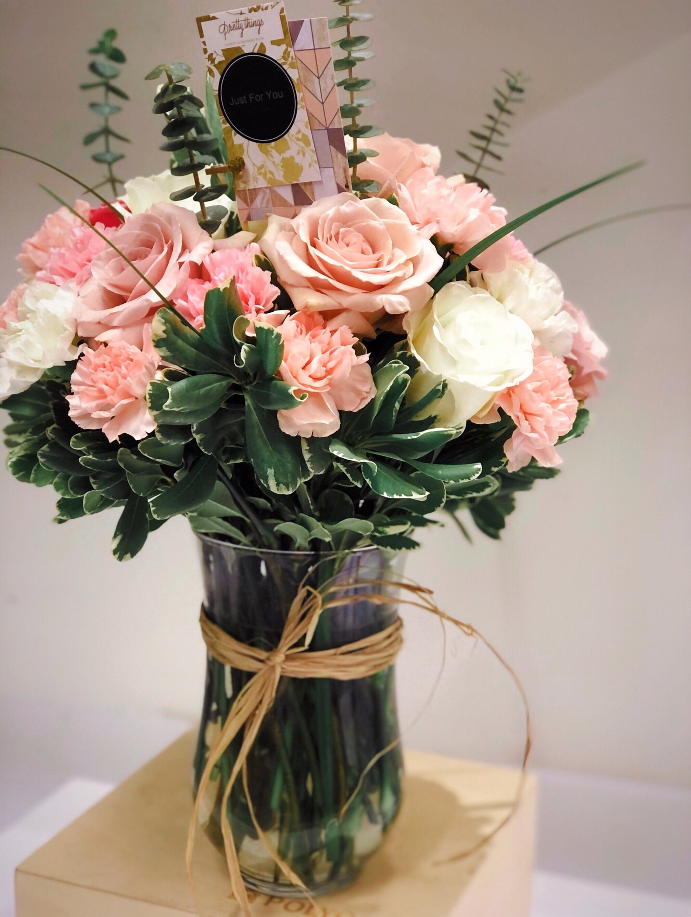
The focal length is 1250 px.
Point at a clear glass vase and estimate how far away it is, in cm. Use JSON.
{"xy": [301, 723], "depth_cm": 71.8}
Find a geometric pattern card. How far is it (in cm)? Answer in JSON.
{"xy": [319, 127], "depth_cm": 63.9}
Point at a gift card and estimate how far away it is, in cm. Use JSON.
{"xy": [278, 108], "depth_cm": 63.8}
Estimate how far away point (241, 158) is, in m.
0.653
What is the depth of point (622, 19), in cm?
95.5
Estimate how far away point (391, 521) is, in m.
0.681
